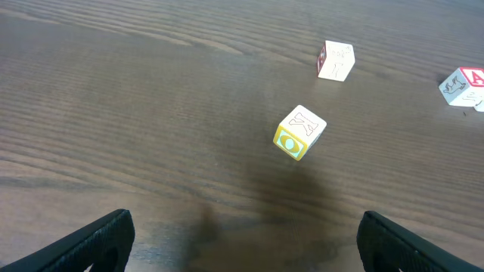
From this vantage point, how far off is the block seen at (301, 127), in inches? 8.0 in, roughly.
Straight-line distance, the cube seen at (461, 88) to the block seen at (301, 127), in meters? Looks like 0.201 m.
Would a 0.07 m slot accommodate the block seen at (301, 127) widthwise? Yes.
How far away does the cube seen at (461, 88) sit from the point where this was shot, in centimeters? 26.1 cm or so.
